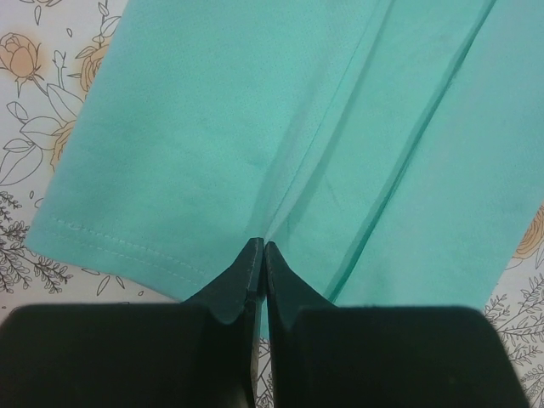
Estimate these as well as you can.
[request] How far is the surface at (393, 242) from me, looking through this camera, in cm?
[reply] 17.7 centimeters
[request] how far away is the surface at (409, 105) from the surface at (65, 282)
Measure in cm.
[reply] 19.6 centimeters
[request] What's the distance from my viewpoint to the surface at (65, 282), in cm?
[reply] 16.4 centimeters
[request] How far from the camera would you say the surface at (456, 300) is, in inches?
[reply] 7.3 inches
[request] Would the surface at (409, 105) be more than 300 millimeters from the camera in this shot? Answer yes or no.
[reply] no
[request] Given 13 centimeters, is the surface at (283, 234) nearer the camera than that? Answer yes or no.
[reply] no
